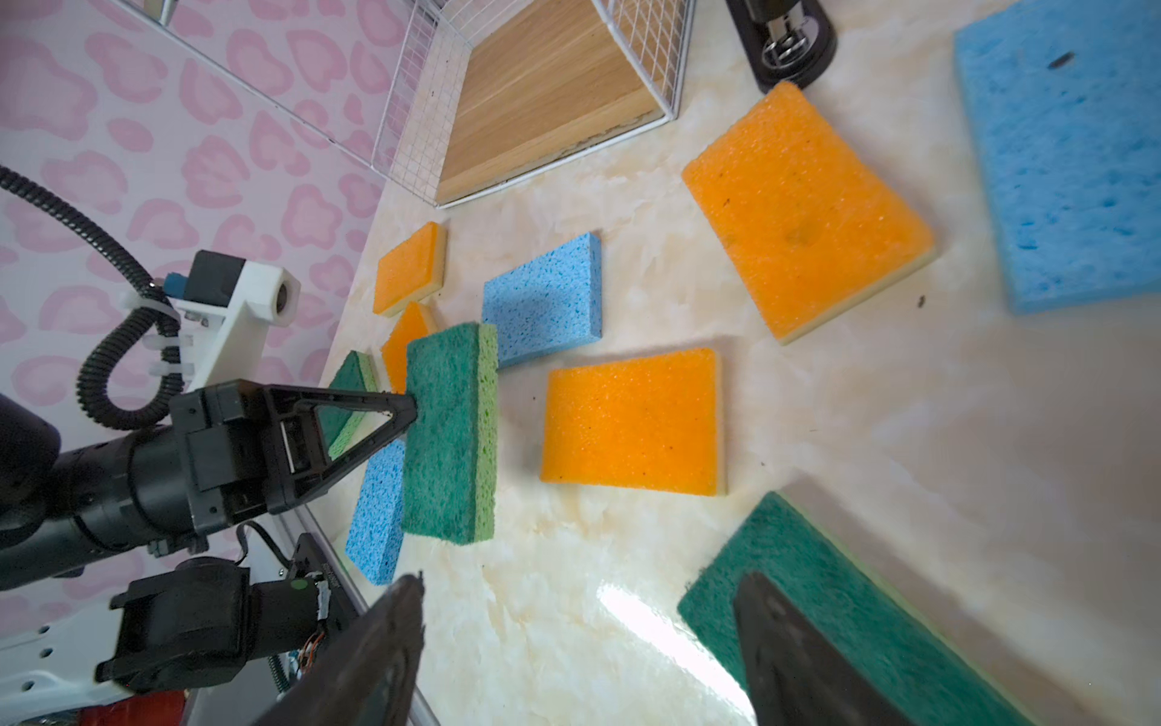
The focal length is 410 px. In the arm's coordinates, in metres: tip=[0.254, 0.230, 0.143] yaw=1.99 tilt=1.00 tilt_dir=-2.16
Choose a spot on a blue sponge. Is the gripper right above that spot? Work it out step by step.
Blue sponge: pixel (542, 300)
Going straight down, the gripper lands at: (742, 556)
Gap right in the picture ≈ -0.129 m
Gap up in the picture ≈ 0.160 m
Picture right, in the arm's axes = (cos(yaw), sin(yaw)) = (cos(1.99), sin(1.99)) = (-0.407, 0.913)
Picture up, in the arm's axes = (-sin(yaw), cos(yaw)) = (-0.913, -0.407)
Move = gap right · picture right + gap up · picture up = -0.129 · (-0.407, 0.913) + 0.160 · (-0.913, -0.407) = (-0.094, -0.183) m
Goal = tip + move = (0.254, 0.230) + (-0.094, -0.183) = (0.160, 0.047) m
Distance to move = √((-0.094)² + (-0.183)²) = 0.206 m
Lined up (within 0.02 m)? 0.206 ≥ 0.02, so no
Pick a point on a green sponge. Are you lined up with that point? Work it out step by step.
Green sponge: pixel (449, 462)
Going straight down, the gripper lands at: (742, 556)
Gap right in the picture ≈ -0.139 m
Gap up in the picture ≈ 0.043 m
Picture right, in the arm's axes = (cos(yaw), sin(yaw)) = (cos(1.99), sin(1.99)) = (-0.407, 0.913)
Picture up, in the arm's axes = (-sin(yaw), cos(yaw)) = (-0.913, -0.407)
Move = gap right · picture right + gap up · picture up = -0.139 · (-0.407, 0.913) + 0.043 · (-0.913, -0.407) = (0.017, -0.144) m
Goal = tip + move = (0.254, 0.230) + (0.017, -0.144) = (0.271, 0.086) m
Distance to move = √(0.017² + (-0.144)²) = 0.145 m
Lined up (within 0.02 m)? 0.145 ≥ 0.02, so no
